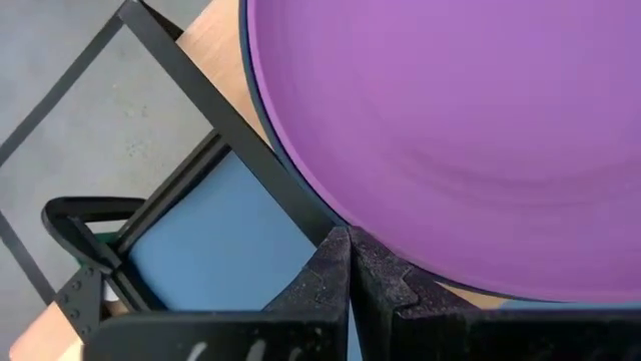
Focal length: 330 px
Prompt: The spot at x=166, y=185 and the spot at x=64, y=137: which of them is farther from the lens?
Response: The spot at x=64, y=137 is deeper.

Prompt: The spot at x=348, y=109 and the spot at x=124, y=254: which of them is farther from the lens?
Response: The spot at x=124, y=254 is deeper.

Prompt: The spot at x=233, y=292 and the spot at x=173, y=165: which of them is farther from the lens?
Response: The spot at x=173, y=165 is deeper.

